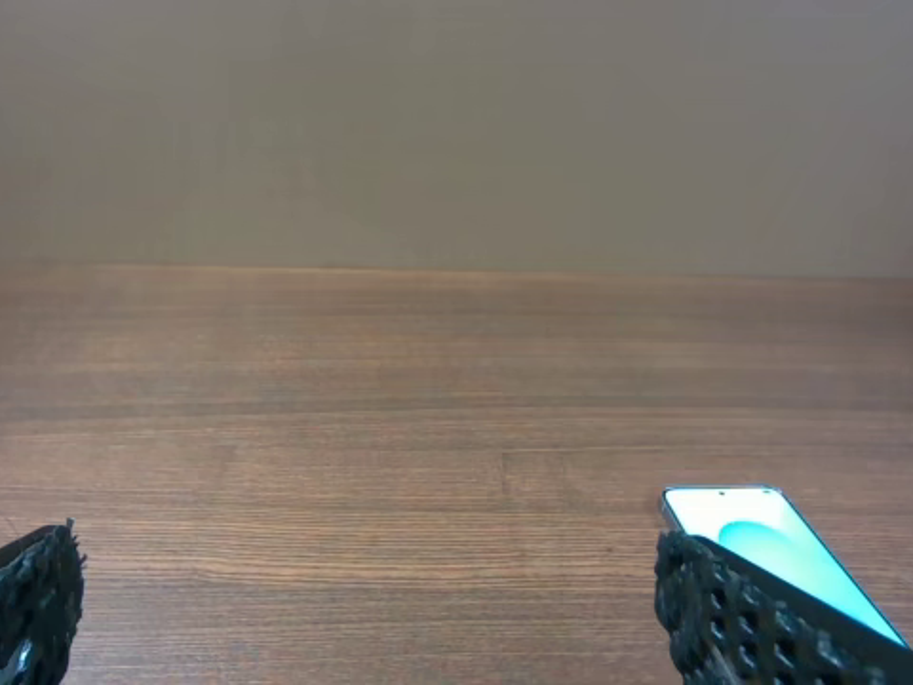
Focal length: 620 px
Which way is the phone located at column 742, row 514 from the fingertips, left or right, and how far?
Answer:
19.7 cm to the right
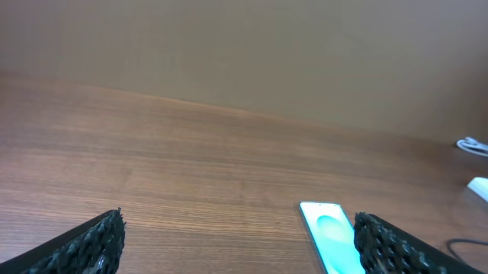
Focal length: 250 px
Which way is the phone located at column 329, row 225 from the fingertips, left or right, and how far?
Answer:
11.9 cm to the right
